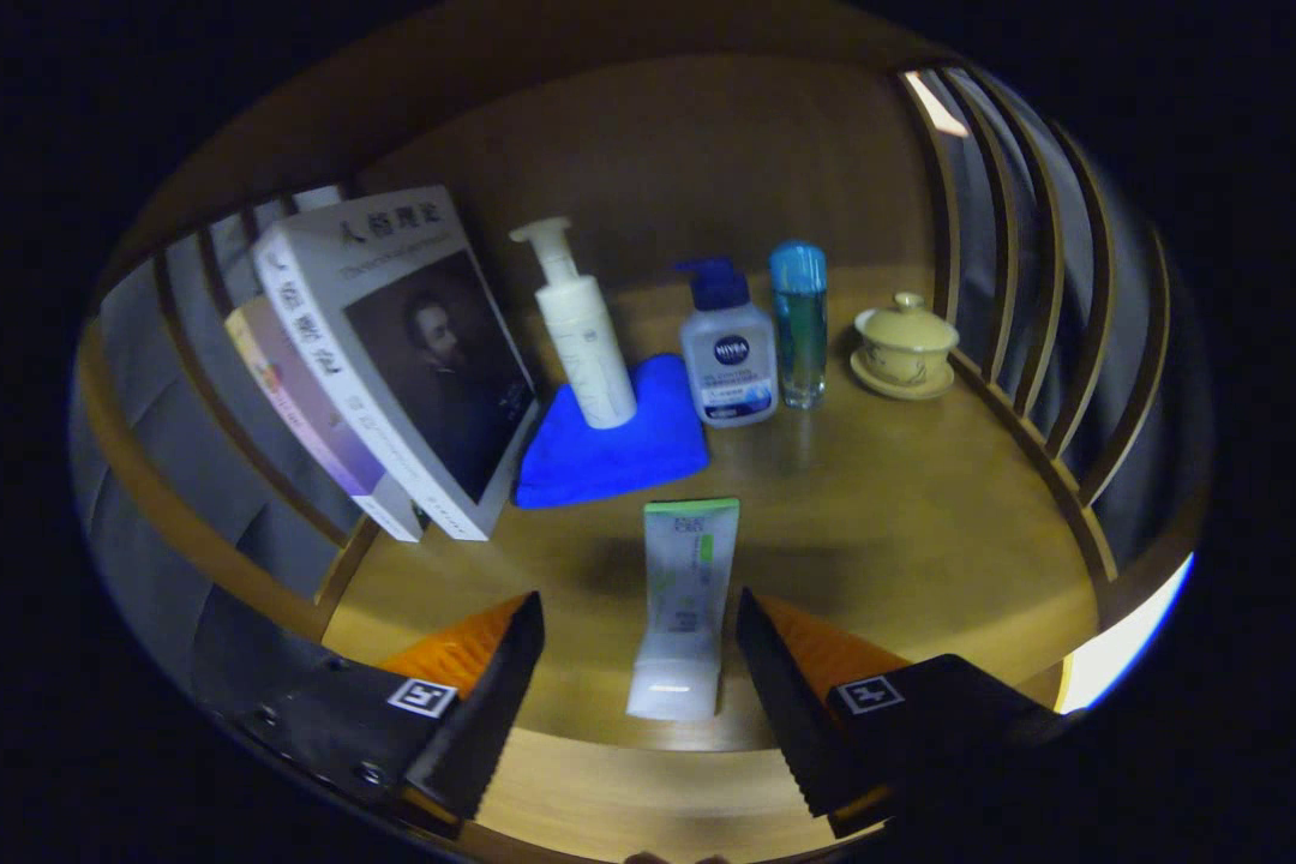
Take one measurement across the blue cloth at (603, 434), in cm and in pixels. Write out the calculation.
True span ≈ 12.9 cm
Edges: (523, 458), (694, 409)
Apparent span = √((694 − 523)² + (458 − 409)²) = 178 px
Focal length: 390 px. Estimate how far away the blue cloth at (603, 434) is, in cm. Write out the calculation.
Depth = focal length × true span / apparent span = 390 × 12.9 / 178 = 28.3 cm
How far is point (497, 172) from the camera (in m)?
0.237
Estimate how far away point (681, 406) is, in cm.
28.7
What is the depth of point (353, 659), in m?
0.184
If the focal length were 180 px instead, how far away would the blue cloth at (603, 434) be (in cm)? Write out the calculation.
Depth = focal length × true span / apparent span = 180 × 12.9 / 178 = 13.0 cm
